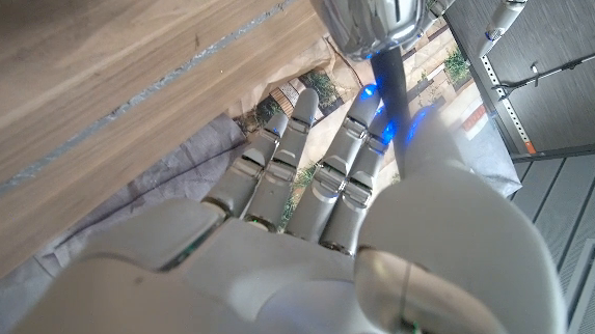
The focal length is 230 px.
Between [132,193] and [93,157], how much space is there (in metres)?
0.20

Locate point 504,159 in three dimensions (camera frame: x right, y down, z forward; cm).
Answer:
(78.7, -2.8, 83.2)

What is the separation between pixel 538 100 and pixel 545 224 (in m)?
0.75

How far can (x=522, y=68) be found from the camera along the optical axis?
1.41 meters

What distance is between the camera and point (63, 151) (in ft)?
0.85

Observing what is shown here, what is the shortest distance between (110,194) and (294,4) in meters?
0.45

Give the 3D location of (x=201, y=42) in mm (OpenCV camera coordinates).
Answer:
(-105, -129, 274)

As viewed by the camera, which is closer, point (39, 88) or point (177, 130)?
point (39, 88)

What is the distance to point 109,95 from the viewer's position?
239 mm

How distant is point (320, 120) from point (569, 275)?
145.1 centimetres

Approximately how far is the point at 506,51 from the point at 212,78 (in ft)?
6.23

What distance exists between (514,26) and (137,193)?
6.613ft

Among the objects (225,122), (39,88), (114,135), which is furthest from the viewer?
(225,122)

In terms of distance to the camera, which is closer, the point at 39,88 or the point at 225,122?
the point at 39,88

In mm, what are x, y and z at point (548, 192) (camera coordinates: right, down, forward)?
(1615, 150, 1376)

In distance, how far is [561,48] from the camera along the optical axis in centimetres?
123.9

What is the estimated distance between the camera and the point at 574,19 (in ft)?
3.79

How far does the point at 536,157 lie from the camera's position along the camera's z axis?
5.277 ft

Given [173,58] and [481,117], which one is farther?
[481,117]

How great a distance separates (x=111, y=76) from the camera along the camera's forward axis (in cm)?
22.0

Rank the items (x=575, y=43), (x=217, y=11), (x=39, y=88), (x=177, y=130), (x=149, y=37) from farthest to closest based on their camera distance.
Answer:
(x=575, y=43) → (x=177, y=130) → (x=217, y=11) → (x=149, y=37) → (x=39, y=88)

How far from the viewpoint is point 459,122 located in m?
0.77

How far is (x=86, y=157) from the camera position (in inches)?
11.73
